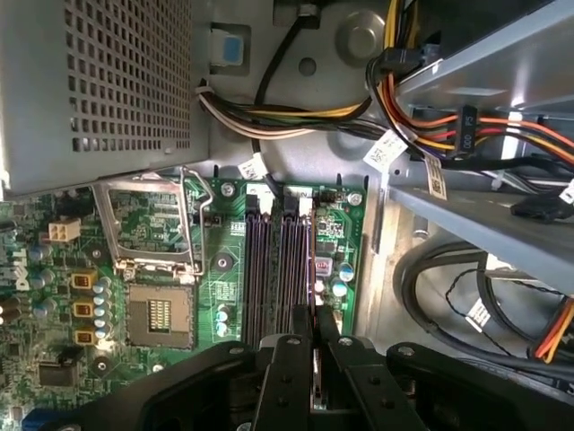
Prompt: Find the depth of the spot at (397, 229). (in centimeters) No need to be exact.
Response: 22

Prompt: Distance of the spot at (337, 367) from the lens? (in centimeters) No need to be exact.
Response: 10

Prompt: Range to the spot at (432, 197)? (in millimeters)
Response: 159

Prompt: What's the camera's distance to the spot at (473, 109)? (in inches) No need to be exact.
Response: 7

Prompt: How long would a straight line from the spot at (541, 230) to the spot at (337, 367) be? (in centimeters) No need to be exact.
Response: 7

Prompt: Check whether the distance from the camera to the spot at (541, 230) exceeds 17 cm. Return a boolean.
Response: False

